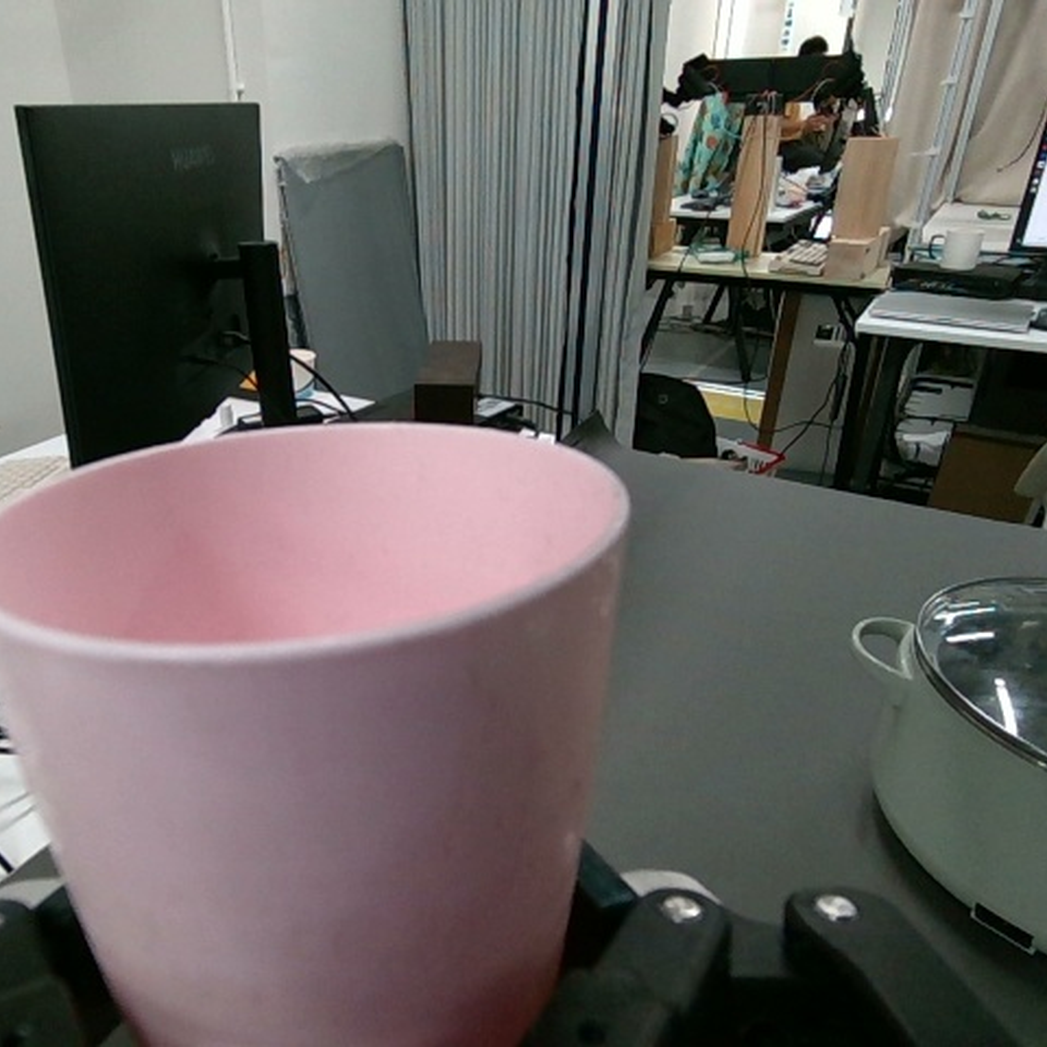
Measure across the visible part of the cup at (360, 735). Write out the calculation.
Real size ≈ 5.6 cm
Edges: (11, 735), (596, 735)
Size in pixels = 596 - 11 = 585 px
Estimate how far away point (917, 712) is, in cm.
52.5
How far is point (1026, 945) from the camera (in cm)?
48.4
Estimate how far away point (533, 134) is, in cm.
223.5
